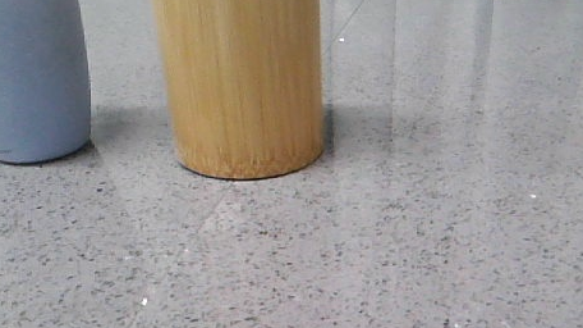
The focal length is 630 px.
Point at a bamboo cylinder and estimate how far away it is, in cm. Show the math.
Pixel: (235, 67)
Endpoints: (163, 72), (320, 66)
Size in the image = sqrt((320 - 163)^2 + (72 - 66)^2) = 157 px
True size: about 7.5 cm
Distance from the camera = focal length * true size / size in the image = 630 * 7.5 / 157 = 30.1 cm
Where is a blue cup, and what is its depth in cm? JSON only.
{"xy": [21, 59], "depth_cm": 30.0}
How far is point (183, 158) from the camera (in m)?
0.324
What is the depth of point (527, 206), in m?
0.294
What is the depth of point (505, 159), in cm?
33.8
